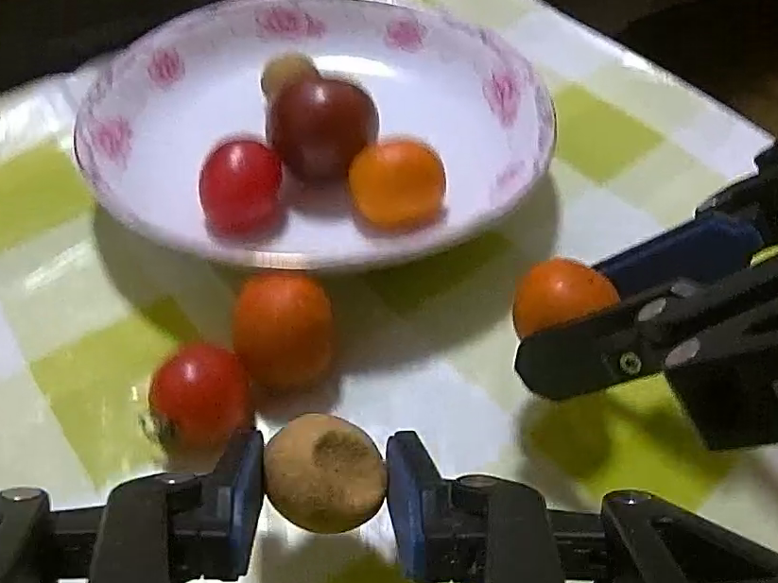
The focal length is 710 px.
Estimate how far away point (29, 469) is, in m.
0.191
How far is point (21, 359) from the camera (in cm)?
21.8
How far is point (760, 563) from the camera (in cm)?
6.8
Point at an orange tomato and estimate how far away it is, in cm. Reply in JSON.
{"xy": [283, 331], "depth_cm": 19.7}
